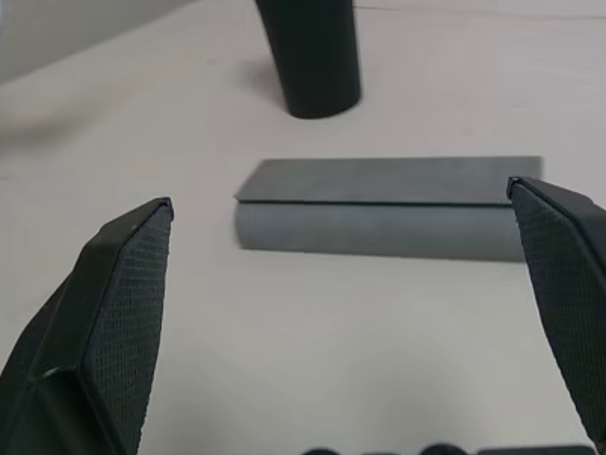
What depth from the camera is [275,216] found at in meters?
0.313

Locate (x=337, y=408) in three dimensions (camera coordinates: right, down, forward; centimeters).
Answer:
(1.3, 6.8, 22.9)

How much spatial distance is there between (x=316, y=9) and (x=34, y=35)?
827 millimetres

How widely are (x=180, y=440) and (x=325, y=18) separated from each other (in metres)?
0.294

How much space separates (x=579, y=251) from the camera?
95mm

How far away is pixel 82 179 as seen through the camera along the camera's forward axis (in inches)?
17.21

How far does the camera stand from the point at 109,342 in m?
0.091

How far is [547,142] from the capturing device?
0.352 m

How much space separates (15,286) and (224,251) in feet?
0.406

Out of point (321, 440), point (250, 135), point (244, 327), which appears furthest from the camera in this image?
point (250, 135)

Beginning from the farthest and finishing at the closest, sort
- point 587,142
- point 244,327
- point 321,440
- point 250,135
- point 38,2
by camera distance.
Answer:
point 38,2
point 250,135
point 587,142
point 244,327
point 321,440

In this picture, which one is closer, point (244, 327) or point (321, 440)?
point (321, 440)

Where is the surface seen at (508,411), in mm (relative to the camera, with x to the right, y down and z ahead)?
(73, 65, 214)

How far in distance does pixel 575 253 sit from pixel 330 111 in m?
0.355

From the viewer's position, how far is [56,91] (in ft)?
2.051

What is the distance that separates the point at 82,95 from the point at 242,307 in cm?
40.5

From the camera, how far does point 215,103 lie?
50.9 centimetres

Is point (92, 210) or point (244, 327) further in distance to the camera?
point (92, 210)

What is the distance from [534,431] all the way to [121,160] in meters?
0.346

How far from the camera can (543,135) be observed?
36.0 cm

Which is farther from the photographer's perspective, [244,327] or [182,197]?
[182,197]

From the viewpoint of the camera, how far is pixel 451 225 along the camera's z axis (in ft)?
0.911

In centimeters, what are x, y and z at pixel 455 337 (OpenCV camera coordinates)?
(6.2, 4.5, 24.6)
